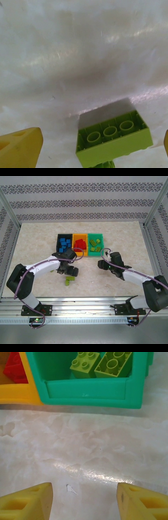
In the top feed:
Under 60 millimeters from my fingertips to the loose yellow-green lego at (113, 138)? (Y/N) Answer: Y
